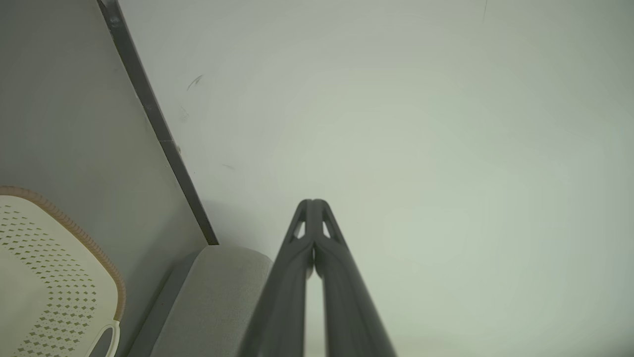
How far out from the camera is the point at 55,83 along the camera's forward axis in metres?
0.36
